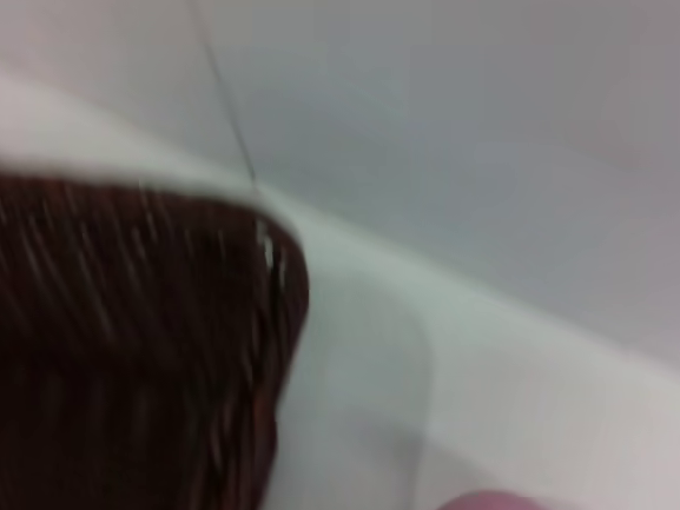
Question: What is the depth value of the point at (642, 355)? Give it in inches.
Answer: 12 in

Question: The point at (661, 193) and the point at (621, 325): which of them is farther from the lens?
Answer: The point at (621, 325)

Question: Camera distance of the point at (322, 198)? Give it in inches.
Answer: 14 in

